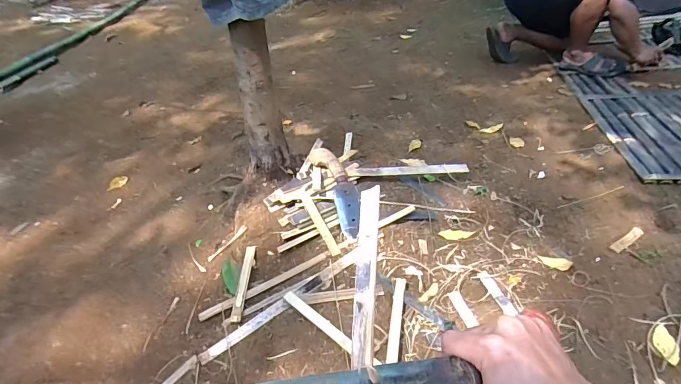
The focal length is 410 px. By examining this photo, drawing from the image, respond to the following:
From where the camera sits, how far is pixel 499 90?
7.041 ft

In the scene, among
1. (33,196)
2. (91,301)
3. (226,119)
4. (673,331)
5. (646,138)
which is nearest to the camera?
(673,331)

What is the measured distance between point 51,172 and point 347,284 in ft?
5.63

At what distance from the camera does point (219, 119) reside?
7.593 ft

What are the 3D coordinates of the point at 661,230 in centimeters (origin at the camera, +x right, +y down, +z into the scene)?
(92.2, 11.0, 119.0)

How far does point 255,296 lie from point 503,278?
646 millimetres

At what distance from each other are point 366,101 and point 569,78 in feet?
3.50

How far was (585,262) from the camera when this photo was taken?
1092 millimetres

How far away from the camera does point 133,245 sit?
1358 millimetres

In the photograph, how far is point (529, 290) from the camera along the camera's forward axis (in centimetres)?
103.3

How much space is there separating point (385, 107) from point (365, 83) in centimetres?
42.9

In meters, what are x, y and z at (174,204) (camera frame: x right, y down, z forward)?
(-0.603, 0.044, 1.505)

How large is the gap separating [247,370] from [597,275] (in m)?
0.89

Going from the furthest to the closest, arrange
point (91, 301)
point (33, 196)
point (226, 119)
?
point (226, 119) → point (33, 196) → point (91, 301)

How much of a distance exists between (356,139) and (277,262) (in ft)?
2.38

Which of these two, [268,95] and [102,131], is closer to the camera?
[268,95]

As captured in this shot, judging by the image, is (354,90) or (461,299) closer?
(461,299)

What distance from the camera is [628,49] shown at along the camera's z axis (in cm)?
190.3

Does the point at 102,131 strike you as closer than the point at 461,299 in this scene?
No

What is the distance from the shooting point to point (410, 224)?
1.23 m

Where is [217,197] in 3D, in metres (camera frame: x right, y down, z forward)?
(-0.426, 0.021, 1.428)

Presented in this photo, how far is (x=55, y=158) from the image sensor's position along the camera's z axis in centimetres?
209.3

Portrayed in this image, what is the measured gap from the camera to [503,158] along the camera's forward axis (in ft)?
5.20
